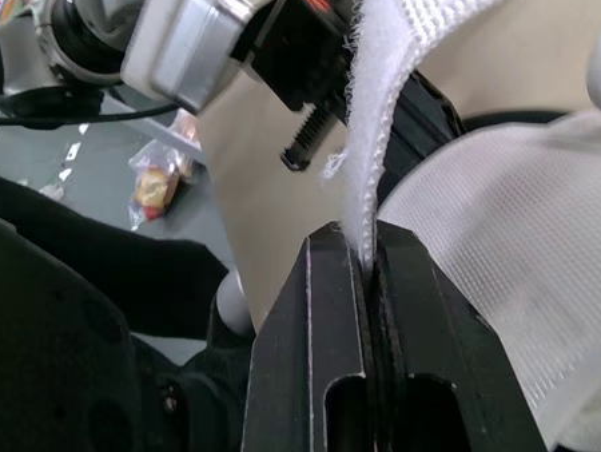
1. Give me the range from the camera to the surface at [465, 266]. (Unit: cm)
It's roughly 14.6 centimeters from the lens.
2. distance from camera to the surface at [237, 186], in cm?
Looks like 33.4 centimeters.
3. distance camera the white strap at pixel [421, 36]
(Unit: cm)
Estimated at 7.2 centimeters.
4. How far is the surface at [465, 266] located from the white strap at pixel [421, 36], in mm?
That's roughly 88 millimeters.
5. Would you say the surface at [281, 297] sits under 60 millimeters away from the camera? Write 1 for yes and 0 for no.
0
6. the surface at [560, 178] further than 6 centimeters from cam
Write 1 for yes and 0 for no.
1
